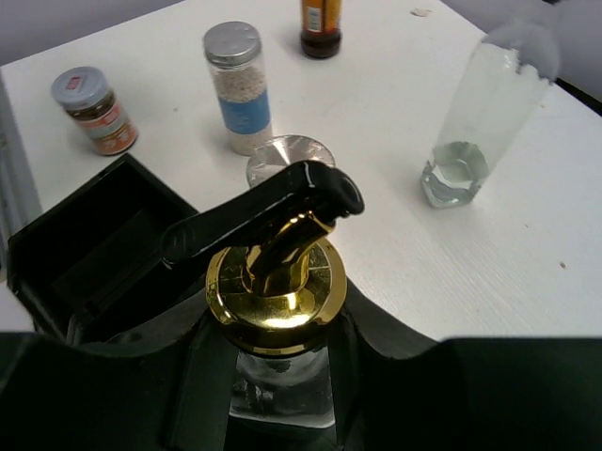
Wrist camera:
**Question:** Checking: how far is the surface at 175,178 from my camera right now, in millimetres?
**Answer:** about 471 millimetres

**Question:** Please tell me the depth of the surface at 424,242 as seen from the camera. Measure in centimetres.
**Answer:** about 41.6 centimetres

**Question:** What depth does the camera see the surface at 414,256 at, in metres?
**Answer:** about 0.409 metres

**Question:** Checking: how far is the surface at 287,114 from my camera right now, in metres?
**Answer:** about 0.518 metres

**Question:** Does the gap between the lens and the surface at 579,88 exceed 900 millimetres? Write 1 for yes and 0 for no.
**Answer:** 0

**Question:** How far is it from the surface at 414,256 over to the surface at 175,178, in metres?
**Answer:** about 0.309 metres

